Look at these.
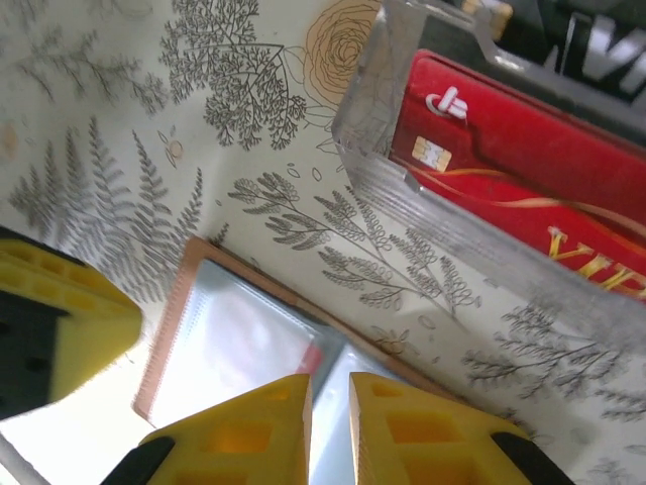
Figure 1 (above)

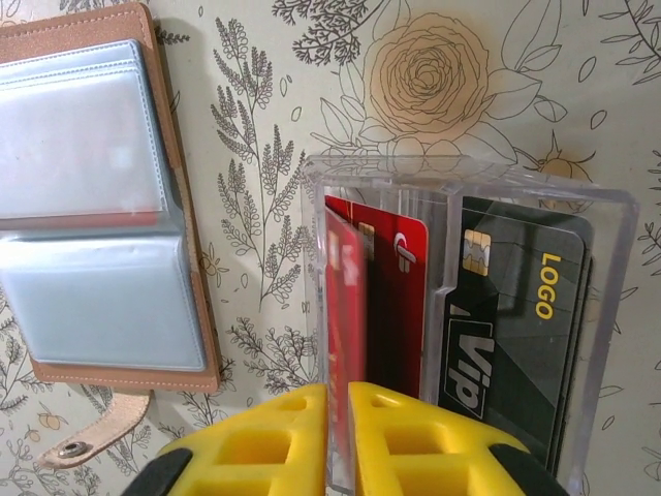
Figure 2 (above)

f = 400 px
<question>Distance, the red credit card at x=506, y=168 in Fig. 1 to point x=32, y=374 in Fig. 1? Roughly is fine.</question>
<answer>Approximately 162 millimeters.</answer>
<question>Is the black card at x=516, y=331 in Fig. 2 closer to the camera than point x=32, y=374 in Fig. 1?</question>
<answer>Yes.</answer>
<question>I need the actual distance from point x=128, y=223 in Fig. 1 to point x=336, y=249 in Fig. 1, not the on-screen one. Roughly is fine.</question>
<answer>Approximately 113 millimeters.</answer>
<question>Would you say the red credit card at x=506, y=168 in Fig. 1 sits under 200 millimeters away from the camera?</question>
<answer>Yes.</answer>
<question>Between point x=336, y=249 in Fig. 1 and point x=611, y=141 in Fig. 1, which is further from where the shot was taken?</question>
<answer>Point x=336, y=249 in Fig. 1.</answer>
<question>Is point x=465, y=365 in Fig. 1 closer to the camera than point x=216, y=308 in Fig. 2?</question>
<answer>Yes.</answer>
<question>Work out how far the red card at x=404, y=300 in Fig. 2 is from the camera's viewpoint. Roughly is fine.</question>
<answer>Approximately 110 millimeters.</answer>
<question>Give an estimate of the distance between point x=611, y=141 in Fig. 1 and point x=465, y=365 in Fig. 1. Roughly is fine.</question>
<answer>Approximately 91 millimeters.</answer>
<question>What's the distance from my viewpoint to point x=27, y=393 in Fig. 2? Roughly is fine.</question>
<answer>Approximately 221 millimeters.</answer>
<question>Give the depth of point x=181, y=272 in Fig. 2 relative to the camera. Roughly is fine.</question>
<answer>Approximately 163 millimeters.</answer>
